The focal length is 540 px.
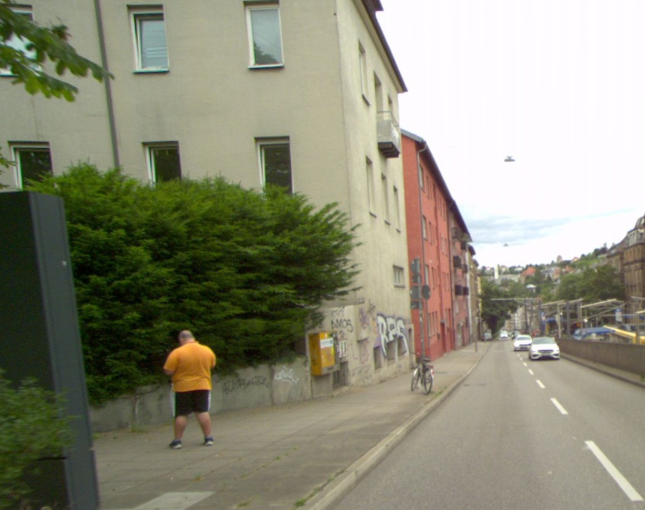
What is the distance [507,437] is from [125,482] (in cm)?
539

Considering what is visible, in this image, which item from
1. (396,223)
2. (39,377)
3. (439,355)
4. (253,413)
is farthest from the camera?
(439,355)

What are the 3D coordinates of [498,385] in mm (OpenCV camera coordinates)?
(5960, 4428, 18016)

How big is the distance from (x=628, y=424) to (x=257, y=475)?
6.58 meters

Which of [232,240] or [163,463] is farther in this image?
[232,240]

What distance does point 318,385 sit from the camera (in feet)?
45.9

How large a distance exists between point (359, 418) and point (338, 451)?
9.29 ft

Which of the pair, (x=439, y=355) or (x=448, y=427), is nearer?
(x=448, y=427)

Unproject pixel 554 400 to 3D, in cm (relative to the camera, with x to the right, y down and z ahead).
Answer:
(589, 367, 1293)

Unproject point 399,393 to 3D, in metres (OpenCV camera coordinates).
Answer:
(2.11, 3.89, 15.41)

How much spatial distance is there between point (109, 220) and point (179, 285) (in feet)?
4.63

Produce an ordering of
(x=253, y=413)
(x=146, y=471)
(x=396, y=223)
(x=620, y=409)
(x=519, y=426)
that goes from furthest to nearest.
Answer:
(x=396, y=223), (x=253, y=413), (x=620, y=409), (x=519, y=426), (x=146, y=471)

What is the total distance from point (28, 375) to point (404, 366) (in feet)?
61.6

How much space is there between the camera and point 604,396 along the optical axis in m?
13.0

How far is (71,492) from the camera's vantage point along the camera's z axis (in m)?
4.66

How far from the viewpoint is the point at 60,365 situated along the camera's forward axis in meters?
4.81

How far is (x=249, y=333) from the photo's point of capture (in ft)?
37.1

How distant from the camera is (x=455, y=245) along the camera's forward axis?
171ft

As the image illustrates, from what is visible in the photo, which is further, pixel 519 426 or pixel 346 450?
pixel 519 426

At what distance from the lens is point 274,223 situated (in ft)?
40.5

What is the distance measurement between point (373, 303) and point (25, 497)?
15097mm

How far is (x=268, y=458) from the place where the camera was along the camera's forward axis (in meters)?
7.82

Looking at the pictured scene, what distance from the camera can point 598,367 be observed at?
21.7m
